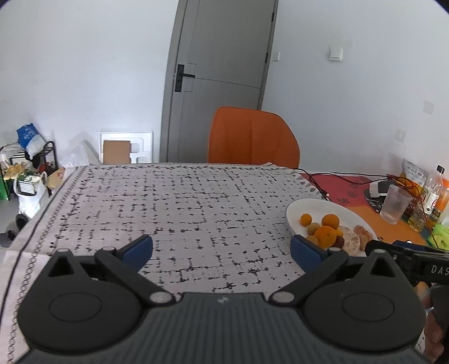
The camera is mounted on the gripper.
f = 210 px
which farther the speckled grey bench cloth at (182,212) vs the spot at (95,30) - the spot at (95,30)
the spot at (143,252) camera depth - 11.8 centimeters
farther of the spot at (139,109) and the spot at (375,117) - the spot at (139,109)
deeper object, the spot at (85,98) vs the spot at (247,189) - the spot at (85,98)
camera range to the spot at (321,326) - 4.3 centimeters
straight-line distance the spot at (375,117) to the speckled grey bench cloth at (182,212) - 98.4 centimeters
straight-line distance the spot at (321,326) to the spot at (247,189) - 47.1 centimeters
